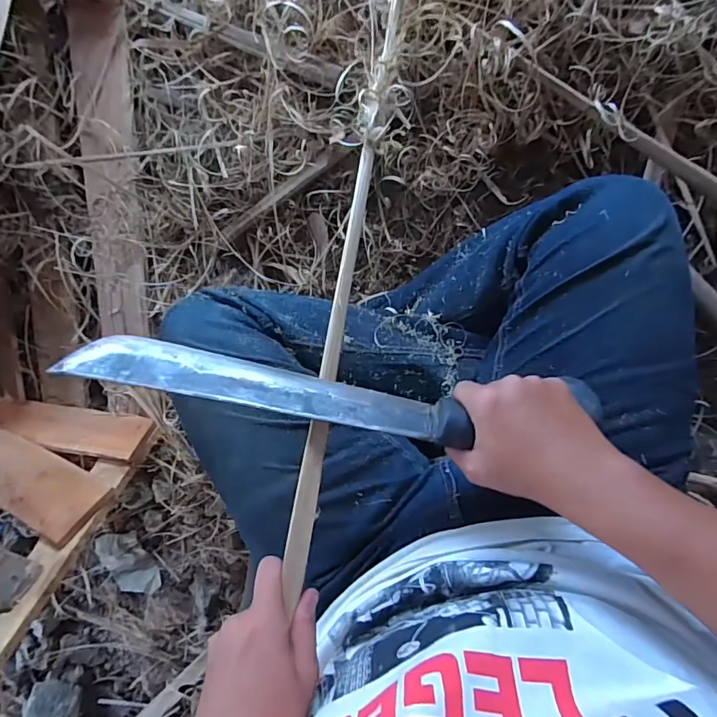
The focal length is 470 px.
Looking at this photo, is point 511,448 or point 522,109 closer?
point 511,448

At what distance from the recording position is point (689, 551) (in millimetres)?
269

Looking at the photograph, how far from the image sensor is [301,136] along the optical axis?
23.35 inches

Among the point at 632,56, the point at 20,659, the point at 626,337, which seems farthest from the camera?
the point at 20,659

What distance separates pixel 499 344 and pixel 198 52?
1.795 feet

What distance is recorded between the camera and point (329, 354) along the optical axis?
37.4 cm

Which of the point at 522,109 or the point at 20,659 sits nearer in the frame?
the point at 522,109

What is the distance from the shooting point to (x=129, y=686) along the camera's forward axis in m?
0.747

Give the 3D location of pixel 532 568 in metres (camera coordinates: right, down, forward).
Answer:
(0.125, 0.151, 0.342)

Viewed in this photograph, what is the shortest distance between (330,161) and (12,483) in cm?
56.2

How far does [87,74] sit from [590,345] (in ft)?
2.280

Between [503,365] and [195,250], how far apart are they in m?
0.432

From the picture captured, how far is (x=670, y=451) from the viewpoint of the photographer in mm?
406

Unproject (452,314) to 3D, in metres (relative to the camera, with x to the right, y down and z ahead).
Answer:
(0.105, -0.049, 0.530)

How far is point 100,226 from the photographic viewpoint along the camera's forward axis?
63.7 cm

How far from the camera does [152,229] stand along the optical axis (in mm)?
640

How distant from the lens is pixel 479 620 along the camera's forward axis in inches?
11.50

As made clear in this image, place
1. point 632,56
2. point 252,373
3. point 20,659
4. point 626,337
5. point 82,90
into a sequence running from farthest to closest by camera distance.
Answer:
point 20,659 → point 82,90 → point 632,56 → point 626,337 → point 252,373

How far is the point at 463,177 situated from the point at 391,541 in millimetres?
432

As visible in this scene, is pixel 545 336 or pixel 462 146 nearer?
pixel 545 336

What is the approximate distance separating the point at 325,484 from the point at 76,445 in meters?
0.397

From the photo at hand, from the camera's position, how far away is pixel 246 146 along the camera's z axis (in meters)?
0.604

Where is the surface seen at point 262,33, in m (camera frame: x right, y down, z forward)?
(-0.113, -0.384, 0.560)
